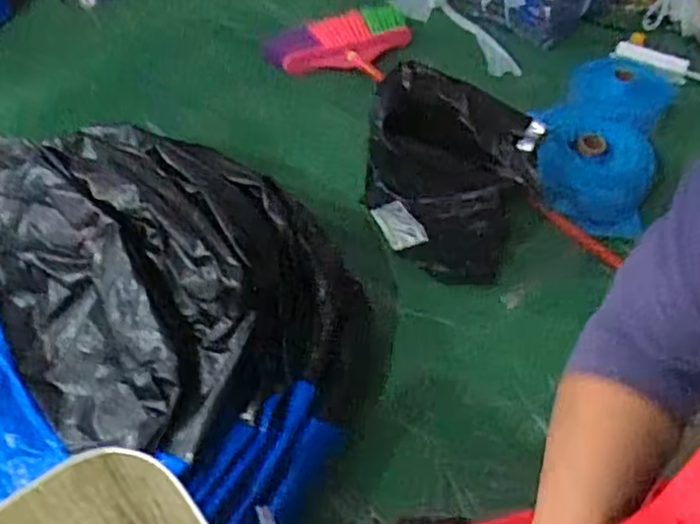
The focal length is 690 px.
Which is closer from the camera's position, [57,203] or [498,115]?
[57,203]

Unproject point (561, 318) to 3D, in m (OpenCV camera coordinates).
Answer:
(0.388, 0.104, 1.261)

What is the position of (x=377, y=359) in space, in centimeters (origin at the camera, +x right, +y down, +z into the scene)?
(4.0, 14.2, 100.2)

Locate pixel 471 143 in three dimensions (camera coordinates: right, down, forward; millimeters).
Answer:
(178, -174, 1004)

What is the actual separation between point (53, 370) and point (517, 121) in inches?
29.23

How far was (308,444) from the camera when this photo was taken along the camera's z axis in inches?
35.00

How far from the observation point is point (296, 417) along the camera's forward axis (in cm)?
89.1

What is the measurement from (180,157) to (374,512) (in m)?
0.57

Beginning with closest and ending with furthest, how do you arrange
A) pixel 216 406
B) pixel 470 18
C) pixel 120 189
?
1. pixel 216 406
2. pixel 120 189
3. pixel 470 18

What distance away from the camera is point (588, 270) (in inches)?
49.70

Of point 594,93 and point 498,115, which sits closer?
point 498,115

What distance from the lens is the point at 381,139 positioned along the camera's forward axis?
36.81 inches

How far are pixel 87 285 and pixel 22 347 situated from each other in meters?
0.14

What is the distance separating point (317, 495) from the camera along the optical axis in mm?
860

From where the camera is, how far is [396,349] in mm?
1034

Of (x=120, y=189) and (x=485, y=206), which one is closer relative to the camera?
(x=120, y=189)

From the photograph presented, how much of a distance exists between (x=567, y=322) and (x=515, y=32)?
85.8 centimetres

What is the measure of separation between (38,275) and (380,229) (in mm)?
543

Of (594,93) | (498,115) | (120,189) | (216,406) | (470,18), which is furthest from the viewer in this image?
(470,18)

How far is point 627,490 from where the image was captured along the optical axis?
364 millimetres

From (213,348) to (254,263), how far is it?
4.68 inches

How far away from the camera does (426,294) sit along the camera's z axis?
1.19 meters

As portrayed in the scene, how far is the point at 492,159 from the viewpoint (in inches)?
40.45
